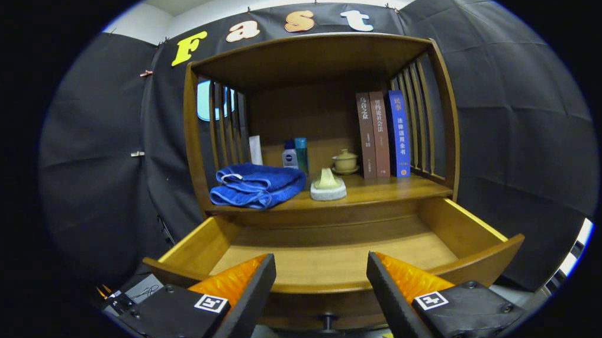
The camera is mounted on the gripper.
<question>Camera-to-point at (384, 59) range? (Unit: centimeters) Roughly is fine.</question>
<answer>around 39 centimetres</answer>
<question>Can you tell how far the point at (212, 273) is from the camera? (Unit: centimeters) Roughly is fine.</question>
<answer>around 31 centimetres</answer>
<question>Give the pixel coordinates of the folded blue towel.</question>
<answer>(257, 185)</answer>
<question>how about the pulled-out wooden drawer at (328, 256), is it farther than 60 centimetres from the camera
Write 1 for yes and 0 for no.</question>
<answer>0</answer>
